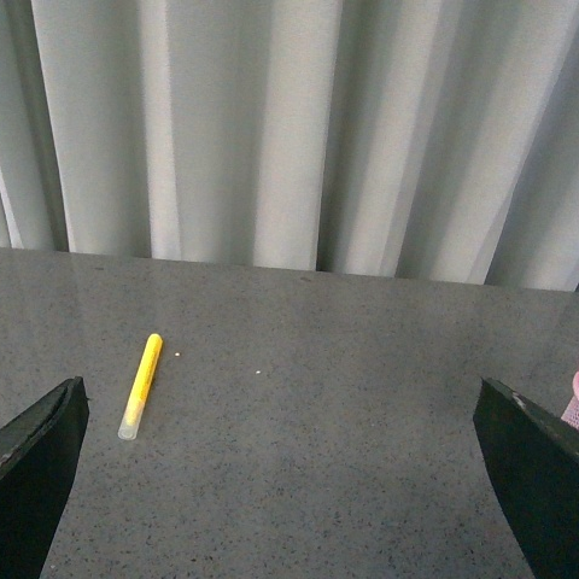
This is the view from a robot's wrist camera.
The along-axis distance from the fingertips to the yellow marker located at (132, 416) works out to 231 millimetres.
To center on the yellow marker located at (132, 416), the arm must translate left.
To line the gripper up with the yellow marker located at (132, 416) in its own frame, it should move 96 millimetres to the left and 229 millimetres down.
